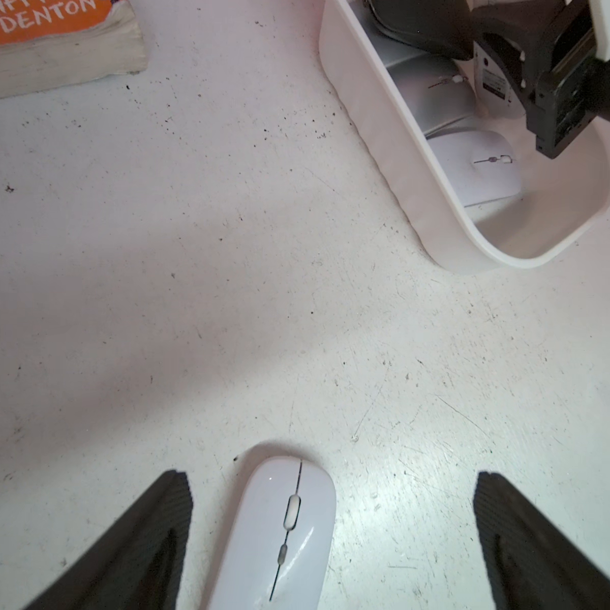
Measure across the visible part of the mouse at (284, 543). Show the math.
Actual size ≈ 5.5 cm
Opposite edges: (232, 527), (328, 558)
Size in pixels = √((328 - 232)² + (558 - 527)²) = 101 px
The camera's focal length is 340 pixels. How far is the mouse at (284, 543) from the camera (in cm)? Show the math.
Distance = focal length · actual size / size in pixels = 340 · 5.5 / 101 = 18.5 cm
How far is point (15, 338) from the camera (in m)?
0.180
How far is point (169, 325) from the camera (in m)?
0.204
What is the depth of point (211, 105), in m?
0.238
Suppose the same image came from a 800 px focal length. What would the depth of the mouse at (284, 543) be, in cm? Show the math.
Distance = focal length · actual size / size in pixels = 800 · 5.5 / 101 = 43.6 cm
